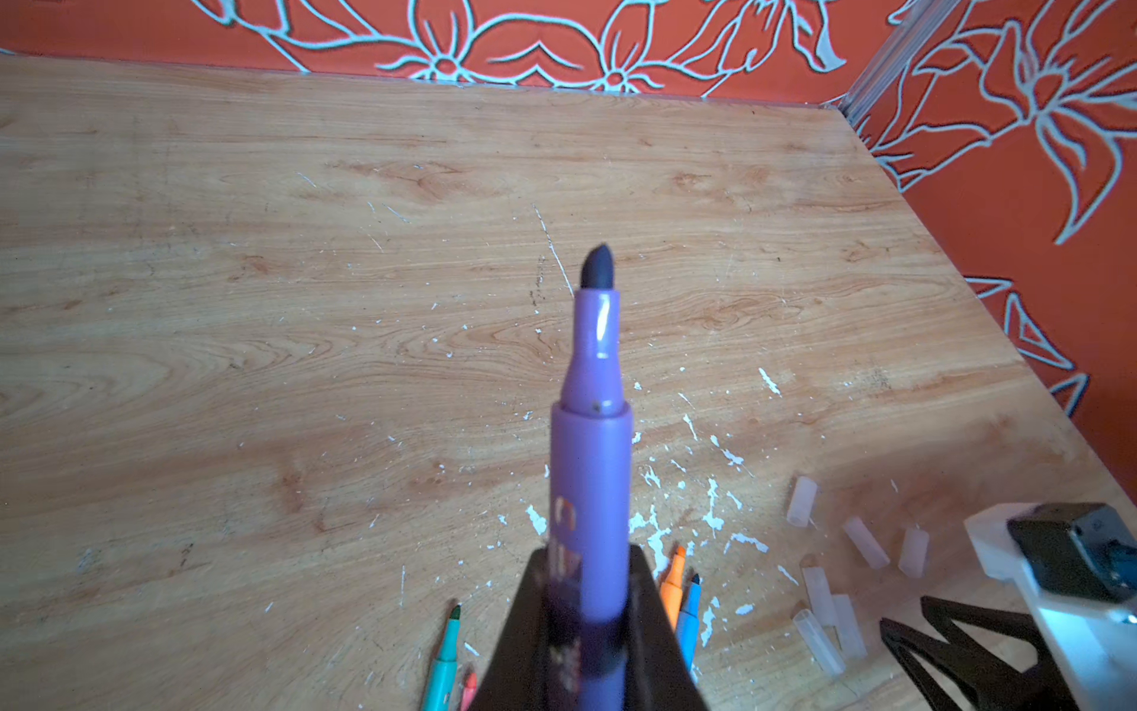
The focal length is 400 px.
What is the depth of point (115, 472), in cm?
25.2
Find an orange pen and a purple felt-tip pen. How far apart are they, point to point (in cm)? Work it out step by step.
Orange pen: at (673, 586), depth ≈ 28.2 cm
Purple felt-tip pen: at (590, 467), depth ≈ 6.7 cm
Gap across the image ≈ 15.6 cm
Depth gap = 28.2 - 6.7 = 21.5 cm
Total distance = √(gap across the image² + depth gap²) = √(15.6² + 21.5²) = 26.6 cm
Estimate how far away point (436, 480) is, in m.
0.289
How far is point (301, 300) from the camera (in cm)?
32.7
